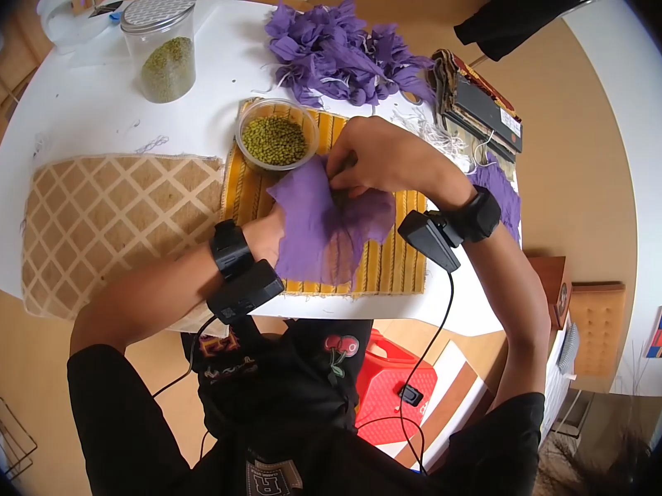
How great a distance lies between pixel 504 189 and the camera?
0.476 m

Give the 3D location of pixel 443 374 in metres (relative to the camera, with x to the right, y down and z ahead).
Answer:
(0.687, 0.770, 1.294)

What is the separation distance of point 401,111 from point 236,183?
30.9 cm

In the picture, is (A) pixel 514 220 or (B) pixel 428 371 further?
(B) pixel 428 371

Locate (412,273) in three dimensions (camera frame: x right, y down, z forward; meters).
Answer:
(0.123, 0.038, 0.370)

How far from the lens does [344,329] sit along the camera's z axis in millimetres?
554

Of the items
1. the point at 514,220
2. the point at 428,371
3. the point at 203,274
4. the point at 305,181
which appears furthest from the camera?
the point at 428,371

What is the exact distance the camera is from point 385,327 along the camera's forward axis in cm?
118.6

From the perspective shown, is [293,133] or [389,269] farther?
[389,269]

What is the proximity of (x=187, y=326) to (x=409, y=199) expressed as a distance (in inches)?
12.16

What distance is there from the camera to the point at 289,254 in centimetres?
25.6

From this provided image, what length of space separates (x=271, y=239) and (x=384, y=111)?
30.0 centimetres

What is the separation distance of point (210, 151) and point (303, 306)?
22.5cm

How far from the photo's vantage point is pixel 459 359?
52.92 inches

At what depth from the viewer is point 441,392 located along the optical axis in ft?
4.308

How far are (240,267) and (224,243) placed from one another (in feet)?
0.092

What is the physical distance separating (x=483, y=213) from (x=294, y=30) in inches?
13.76

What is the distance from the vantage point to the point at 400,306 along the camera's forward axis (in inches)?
13.97

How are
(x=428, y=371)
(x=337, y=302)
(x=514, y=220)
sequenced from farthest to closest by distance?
(x=428, y=371) → (x=514, y=220) → (x=337, y=302)

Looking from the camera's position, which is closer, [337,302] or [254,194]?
[254,194]

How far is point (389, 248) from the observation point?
353mm

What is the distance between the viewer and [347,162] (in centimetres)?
26.3

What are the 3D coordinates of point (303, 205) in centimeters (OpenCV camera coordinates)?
(-2.7, -4.2, 24.7)
